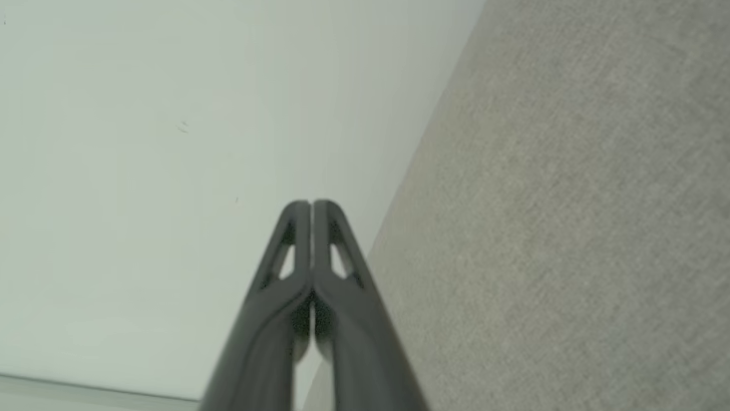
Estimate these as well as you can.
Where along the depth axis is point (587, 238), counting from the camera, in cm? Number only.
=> 20.7
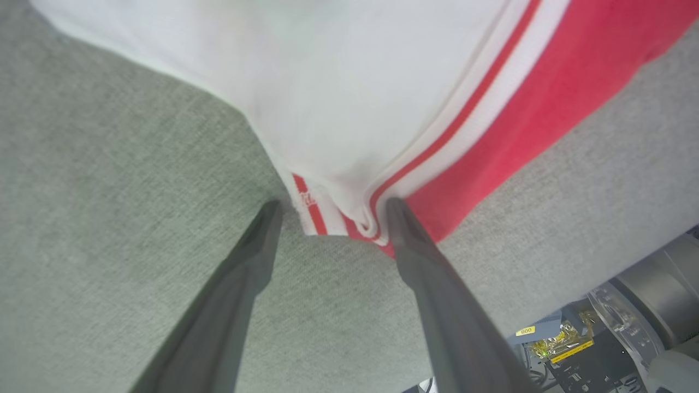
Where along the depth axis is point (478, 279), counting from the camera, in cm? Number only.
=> 12.6
